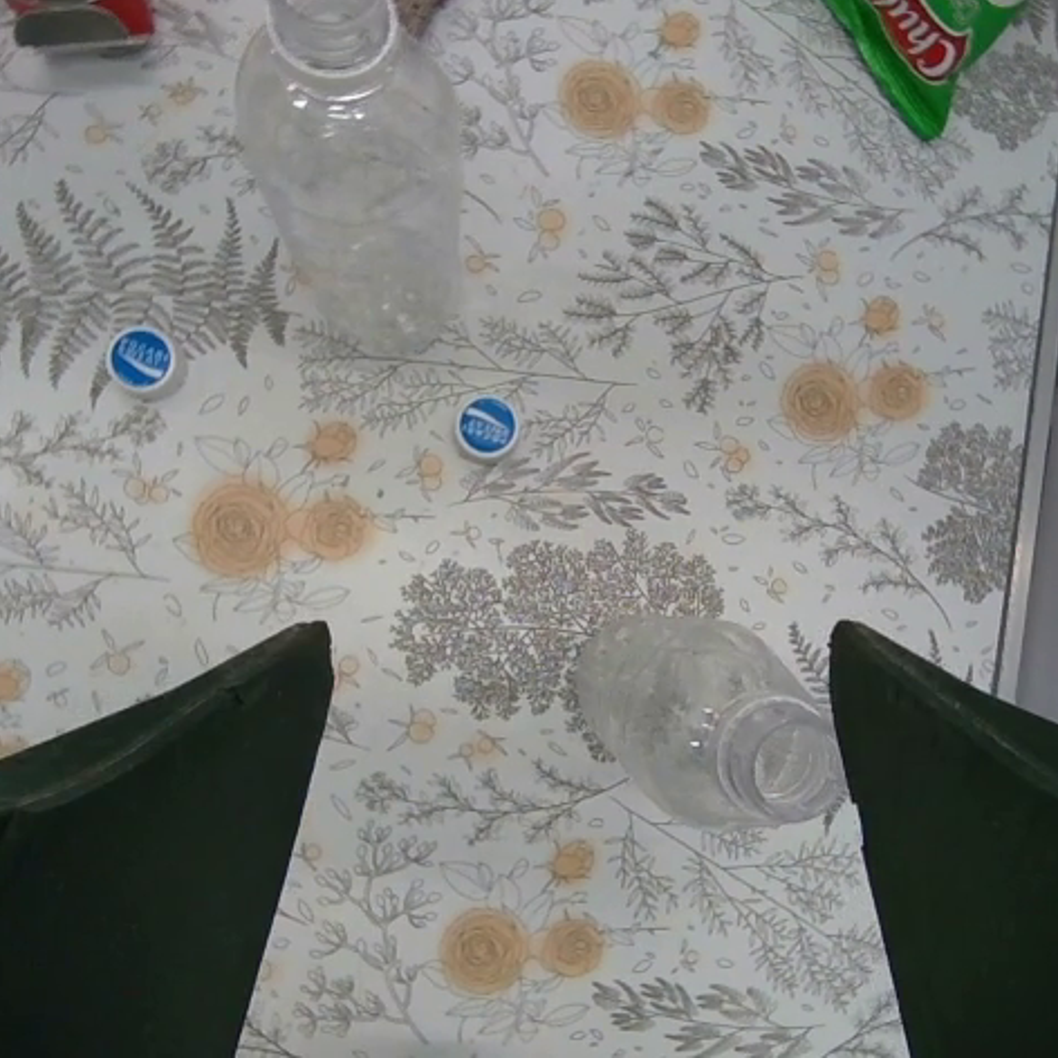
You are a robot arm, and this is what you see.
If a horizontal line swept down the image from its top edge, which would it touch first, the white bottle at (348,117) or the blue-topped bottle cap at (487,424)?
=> the white bottle
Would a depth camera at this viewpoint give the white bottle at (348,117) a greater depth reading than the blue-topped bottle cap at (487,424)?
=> no
